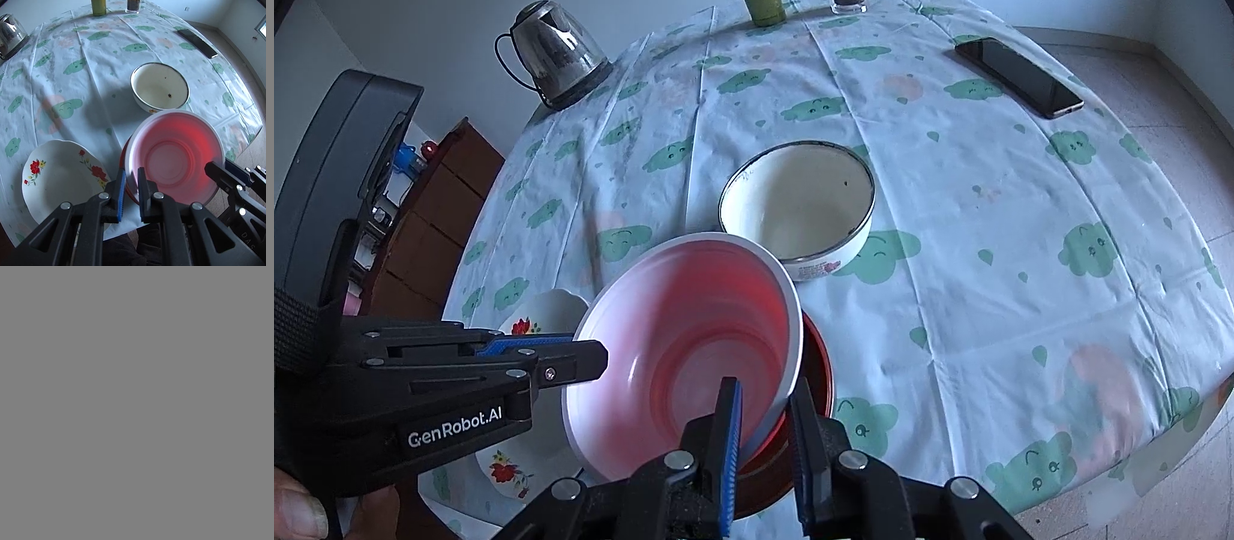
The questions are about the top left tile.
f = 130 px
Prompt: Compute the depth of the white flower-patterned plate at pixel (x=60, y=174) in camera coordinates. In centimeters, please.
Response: about 18.7 centimeters

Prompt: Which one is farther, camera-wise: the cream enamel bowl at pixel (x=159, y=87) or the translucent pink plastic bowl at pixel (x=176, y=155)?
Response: the cream enamel bowl

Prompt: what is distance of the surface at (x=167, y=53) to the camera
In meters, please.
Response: about 0.283 meters

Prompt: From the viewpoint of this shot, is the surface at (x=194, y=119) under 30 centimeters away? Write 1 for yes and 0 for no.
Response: 1

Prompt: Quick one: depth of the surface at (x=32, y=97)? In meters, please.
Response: about 0.229 meters

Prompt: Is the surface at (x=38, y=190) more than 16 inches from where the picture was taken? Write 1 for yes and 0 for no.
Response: 0

